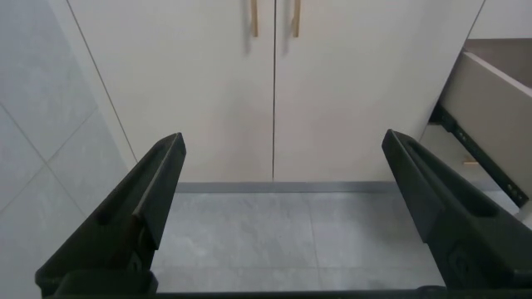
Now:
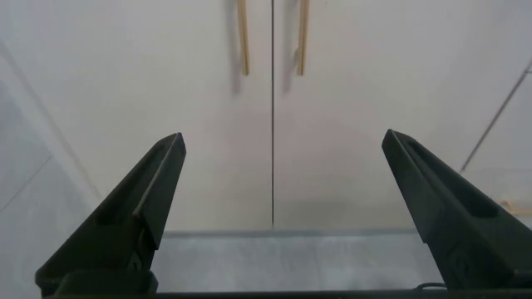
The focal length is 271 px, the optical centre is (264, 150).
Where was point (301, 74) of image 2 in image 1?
[297, 36]
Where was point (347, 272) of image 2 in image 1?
[335, 221]
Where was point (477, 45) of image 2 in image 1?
[428, 17]
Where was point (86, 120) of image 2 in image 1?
[130, 73]
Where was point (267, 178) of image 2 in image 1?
[268, 130]
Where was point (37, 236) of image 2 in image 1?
[88, 165]
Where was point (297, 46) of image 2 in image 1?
[293, 16]
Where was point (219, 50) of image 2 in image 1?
[236, 17]
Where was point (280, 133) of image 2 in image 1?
[280, 88]
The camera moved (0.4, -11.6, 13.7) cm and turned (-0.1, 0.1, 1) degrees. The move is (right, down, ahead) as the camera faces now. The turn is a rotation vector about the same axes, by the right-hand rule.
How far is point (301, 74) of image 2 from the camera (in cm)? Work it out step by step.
In image 1: (297, 36)
Lens distortion: small
Without the rotation = (297, 36) rotated by (0.1, -0.1, -1) degrees = (295, 35)
Parallax in y = 35 - 74 = -39 px
Pixels from centre = 35 - 150 = -115 px
Depth = (focal length × move down - pixels from centre × move ahead) / parallax = (271 × (-11.6) - (-115) × 13.7) / (-39) = (-3143.6 - (-1575.5)) / (-39) = -1568.1 / (-39) = 40.2 cm
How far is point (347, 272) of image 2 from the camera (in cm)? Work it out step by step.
In image 1: (335, 221)
Lens distortion: small
Without the rotation = (335, 221) rotated by (0.1, -0.1, -1) degrees = (336, 219)
Parallax in y = 219 - 272 = -53 px
Pixels from centre = 219 - 150 = 69 px
Depth = (focal length × move down - pixels from centre × move ahead) / parallax = (271 × (-11.6) - 69 × 13.7) / (-53) = (-3143.6 - 945.3) / (-53) = -4088.9 / (-53) = 77.1 cm
